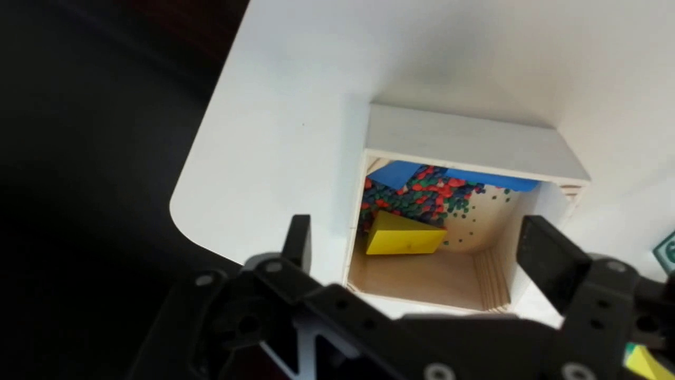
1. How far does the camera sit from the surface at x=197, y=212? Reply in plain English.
Approximately 34.4 centimeters.
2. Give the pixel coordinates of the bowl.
I'd need a view that shows the bowl, and this one doesn't.
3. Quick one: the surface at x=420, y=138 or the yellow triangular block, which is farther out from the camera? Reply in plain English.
The yellow triangular block, by depth.
